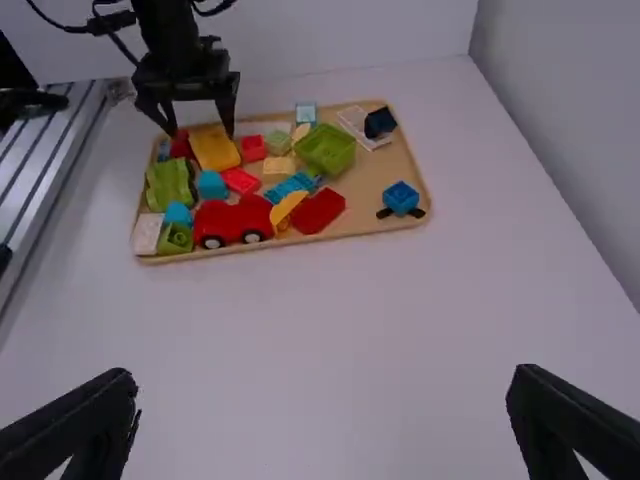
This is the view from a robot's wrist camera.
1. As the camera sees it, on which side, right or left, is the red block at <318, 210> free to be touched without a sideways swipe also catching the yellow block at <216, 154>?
right
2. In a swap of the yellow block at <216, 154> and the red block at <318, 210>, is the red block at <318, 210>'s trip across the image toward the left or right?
left
